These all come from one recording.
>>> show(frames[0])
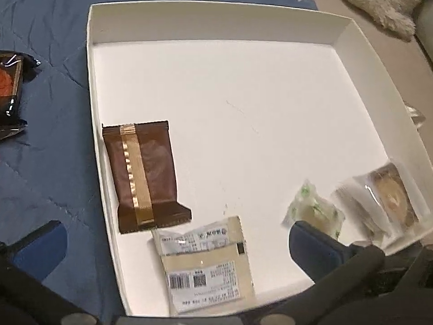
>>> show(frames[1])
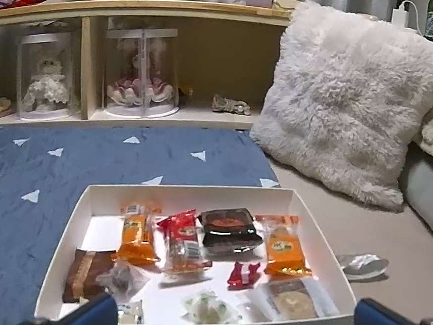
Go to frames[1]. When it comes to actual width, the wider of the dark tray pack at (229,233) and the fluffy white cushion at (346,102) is the fluffy white cushion.
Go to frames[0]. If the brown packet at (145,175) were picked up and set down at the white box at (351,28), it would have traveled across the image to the right.
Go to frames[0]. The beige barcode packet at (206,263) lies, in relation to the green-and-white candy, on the left side of it in the image.
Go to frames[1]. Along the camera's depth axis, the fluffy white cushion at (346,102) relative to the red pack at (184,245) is farther.
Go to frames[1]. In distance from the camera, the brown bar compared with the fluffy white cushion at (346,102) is closer.
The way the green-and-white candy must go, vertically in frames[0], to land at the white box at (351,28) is up.
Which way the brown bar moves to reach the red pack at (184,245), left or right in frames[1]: right.
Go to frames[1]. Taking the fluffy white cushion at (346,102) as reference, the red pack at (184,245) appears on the left side in the photo.
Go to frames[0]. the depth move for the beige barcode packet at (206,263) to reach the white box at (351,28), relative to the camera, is farther
